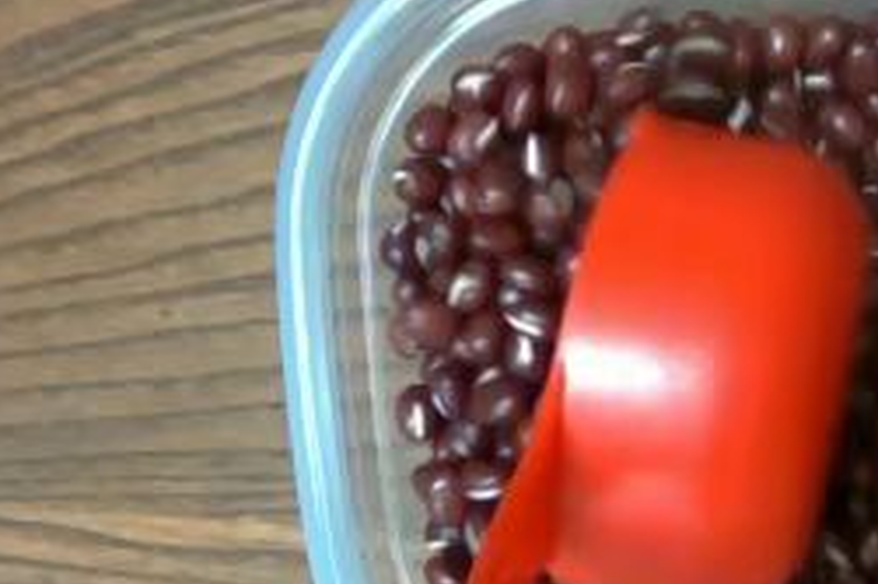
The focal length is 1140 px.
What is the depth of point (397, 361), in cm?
15.4
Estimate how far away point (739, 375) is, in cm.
12.5
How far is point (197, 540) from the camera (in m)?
0.251
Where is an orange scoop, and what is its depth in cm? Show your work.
Pixel: (666, 491)
Edges: (548, 384), (822, 479)
Size in the image = √((822 - 548)² + (479 - 384)²) = 290 px
True size ≈ 3.5 cm
Distance from the camera = focal length × true size / size in the image = 1140 × 3.5 / 290 = 13.8 cm
